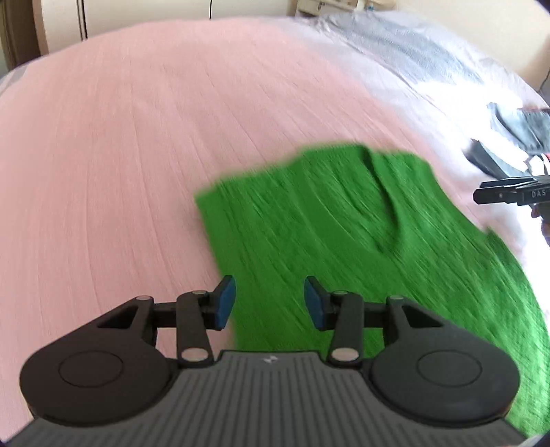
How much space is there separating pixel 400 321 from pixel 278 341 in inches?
4.50

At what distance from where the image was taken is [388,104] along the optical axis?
44.2 centimetres

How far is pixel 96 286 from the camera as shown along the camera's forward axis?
0.576 feet

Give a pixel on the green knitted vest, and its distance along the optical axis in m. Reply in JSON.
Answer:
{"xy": [344, 241], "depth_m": 0.223}

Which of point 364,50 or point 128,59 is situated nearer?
point 128,59

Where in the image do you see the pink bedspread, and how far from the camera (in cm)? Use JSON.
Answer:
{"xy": [137, 154], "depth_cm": 26.8}

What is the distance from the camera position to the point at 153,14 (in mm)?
1118

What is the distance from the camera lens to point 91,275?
0.590 ft

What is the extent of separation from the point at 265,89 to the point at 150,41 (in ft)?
1.464

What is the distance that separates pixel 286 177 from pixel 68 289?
0.237m

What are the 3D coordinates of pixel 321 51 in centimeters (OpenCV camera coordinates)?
(14.1, -46.5, 58.2)

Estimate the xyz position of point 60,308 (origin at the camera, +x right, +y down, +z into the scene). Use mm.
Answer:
(-181, 76, 155)

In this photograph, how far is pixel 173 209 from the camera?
0.233 meters

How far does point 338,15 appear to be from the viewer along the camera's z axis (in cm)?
83.2

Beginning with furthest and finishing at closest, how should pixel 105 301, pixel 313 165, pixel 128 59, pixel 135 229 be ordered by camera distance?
pixel 128 59, pixel 313 165, pixel 135 229, pixel 105 301

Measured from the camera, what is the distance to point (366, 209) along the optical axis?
9.98 inches

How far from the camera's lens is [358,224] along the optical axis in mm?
240

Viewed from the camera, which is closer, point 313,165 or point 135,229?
point 135,229

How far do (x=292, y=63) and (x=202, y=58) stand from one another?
193 mm
